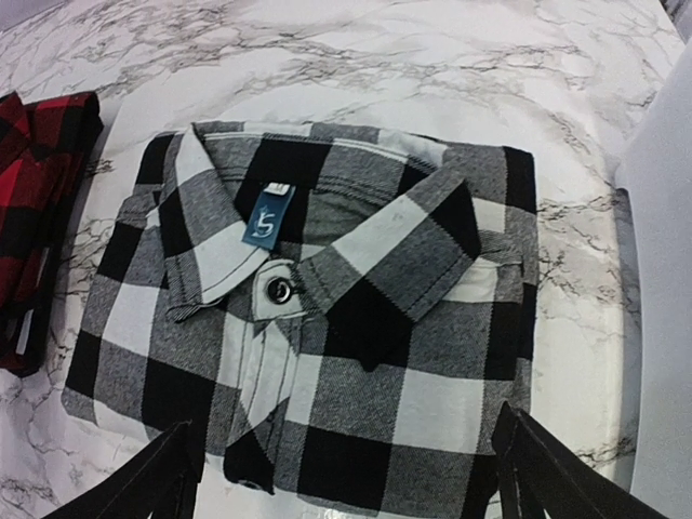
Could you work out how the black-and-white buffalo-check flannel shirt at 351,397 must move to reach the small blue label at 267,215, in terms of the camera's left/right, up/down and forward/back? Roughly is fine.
Left by 0.04 metres, up by 0.08 metres and forward by 0.02 metres.

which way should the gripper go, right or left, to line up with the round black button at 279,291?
Left.

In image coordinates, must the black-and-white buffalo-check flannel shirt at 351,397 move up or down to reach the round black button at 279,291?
Up.

